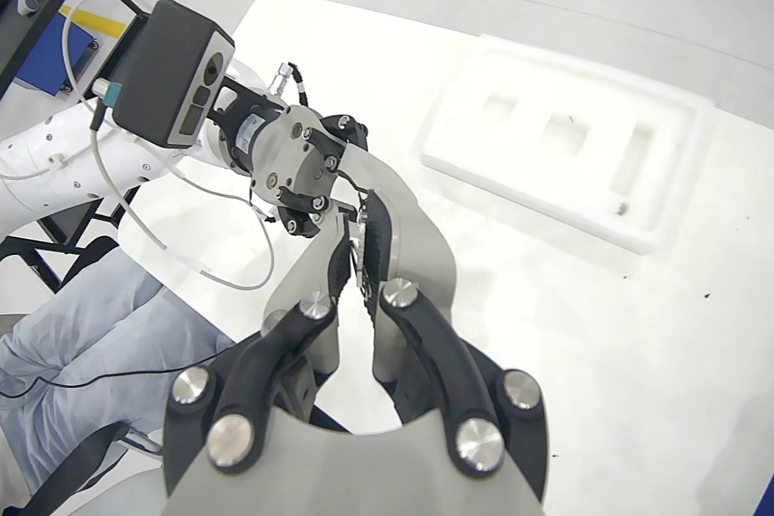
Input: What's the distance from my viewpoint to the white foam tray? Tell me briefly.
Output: Close to 40.4 cm.
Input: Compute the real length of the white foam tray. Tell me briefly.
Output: I'd put the white foam tray at 32.1 cm.
